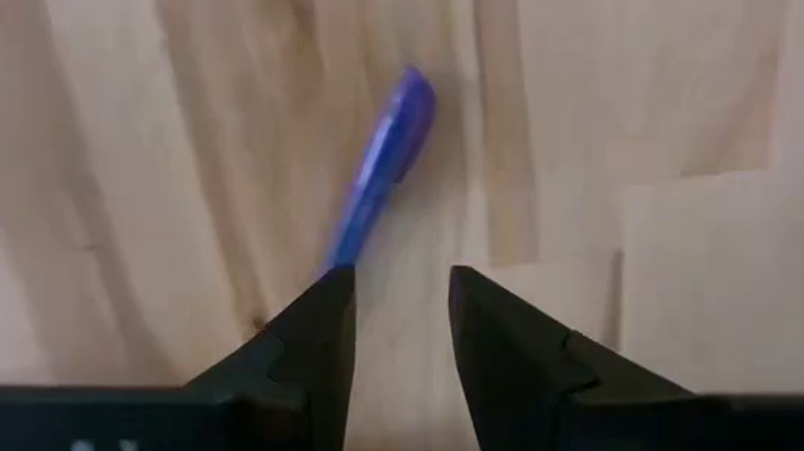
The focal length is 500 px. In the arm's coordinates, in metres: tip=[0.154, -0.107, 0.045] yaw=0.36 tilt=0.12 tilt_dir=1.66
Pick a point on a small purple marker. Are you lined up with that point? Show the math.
Small purple marker: at (383, 163)
Spot straight below the gripper: (393, 226)
Gap right in the picture ≈ -0.004 m
Gap up in the picture ≈ 0.021 m
Picture right, in the arm's axes = (cos(yaw), sin(yaw)) = (cos(0.36), sin(0.36)) = (0.936, 0.352)
Picture up, in the arm's axes = (-sin(yaw), cos(yaw)) = (-0.352, 0.936)
Move = gap right * picture right + gap up * picture up = -0.004 * (0.936, 0.352) + 0.021 * (-0.352, 0.936) = (-0.011, 0.018) m
Goal = tip + move = (0.154, -0.107) + (-0.011, 0.018) = (0.143, -0.089) m
Distance to move = sqrt((-0.011)^2 + 0.018^2) = 0.021 m
Lined up (within 0.02 m)? 0.021 >= 0.02, so no
